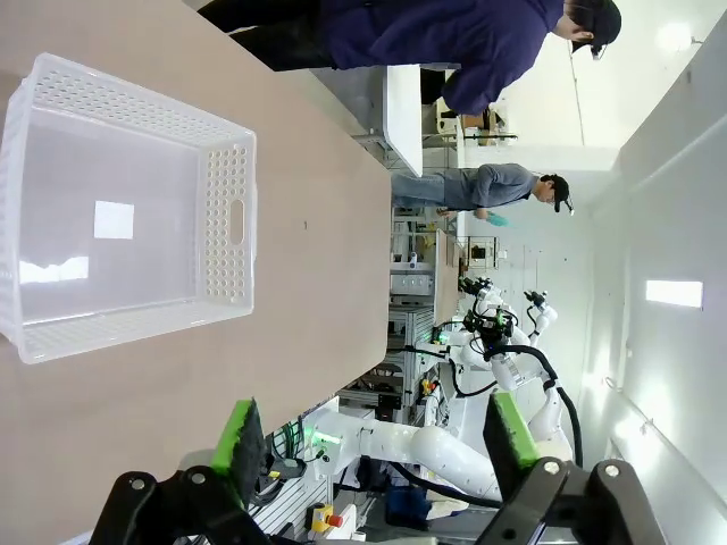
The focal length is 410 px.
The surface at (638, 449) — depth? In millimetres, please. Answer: 2932 mm
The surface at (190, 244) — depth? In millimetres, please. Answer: 457 mm
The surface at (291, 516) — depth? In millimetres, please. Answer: 963 mm
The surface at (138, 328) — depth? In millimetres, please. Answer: 309 mm
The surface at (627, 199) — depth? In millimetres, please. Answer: 3676 mm
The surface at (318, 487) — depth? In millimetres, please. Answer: 1131 mm
